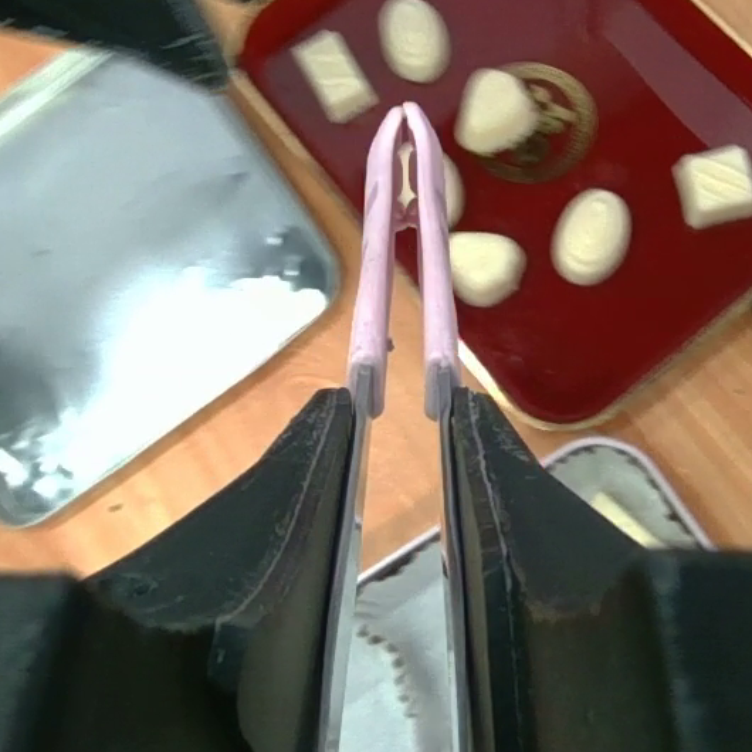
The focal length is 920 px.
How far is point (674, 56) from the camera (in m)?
0.388
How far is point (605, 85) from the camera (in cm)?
39.1
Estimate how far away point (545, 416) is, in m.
0.358
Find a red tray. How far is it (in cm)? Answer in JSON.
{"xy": [651, 75], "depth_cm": 38.8}
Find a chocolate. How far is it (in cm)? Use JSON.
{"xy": [590, 233], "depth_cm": 36.3}
